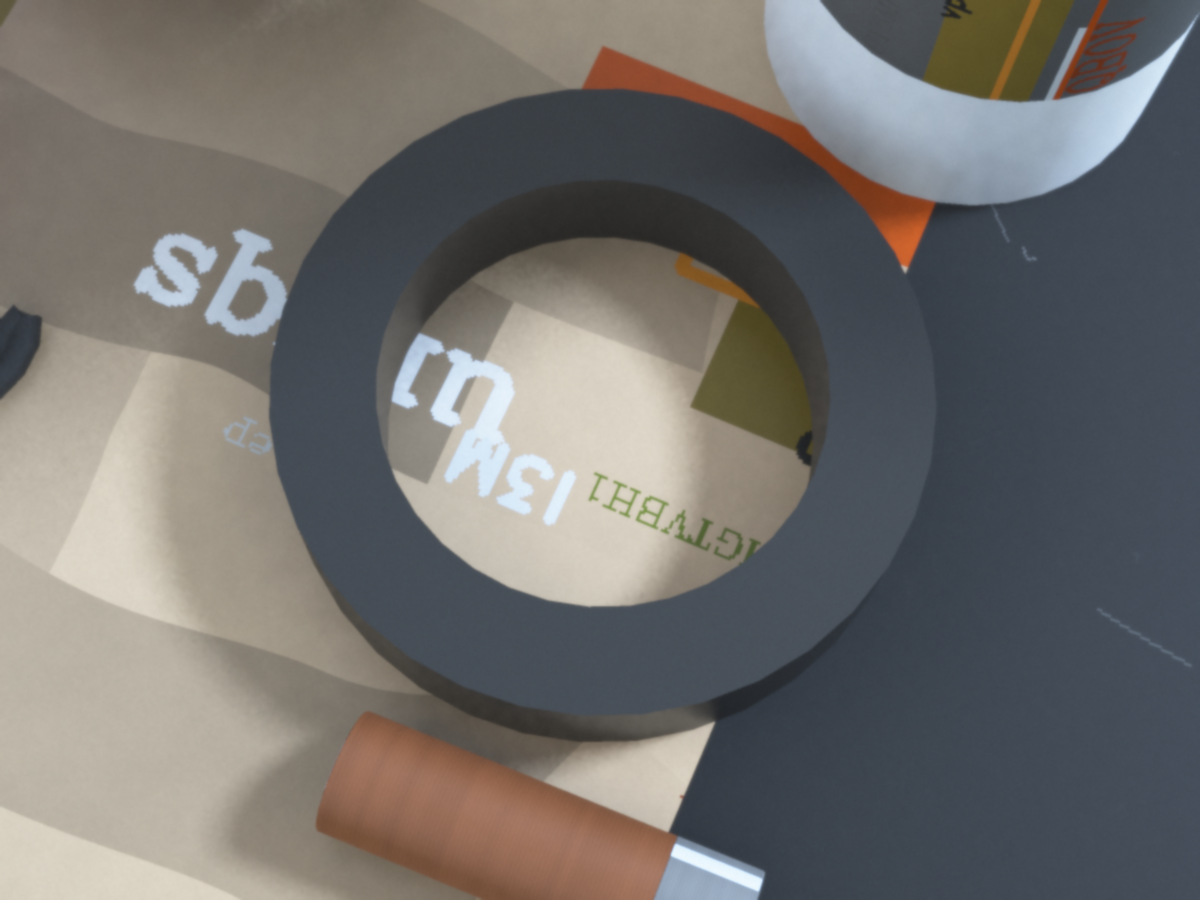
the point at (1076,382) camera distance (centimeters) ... 36.1
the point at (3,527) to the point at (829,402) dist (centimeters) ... 14.5
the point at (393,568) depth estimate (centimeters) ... 32.2
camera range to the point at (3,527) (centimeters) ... 34.8
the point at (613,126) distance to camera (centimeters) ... 34.8
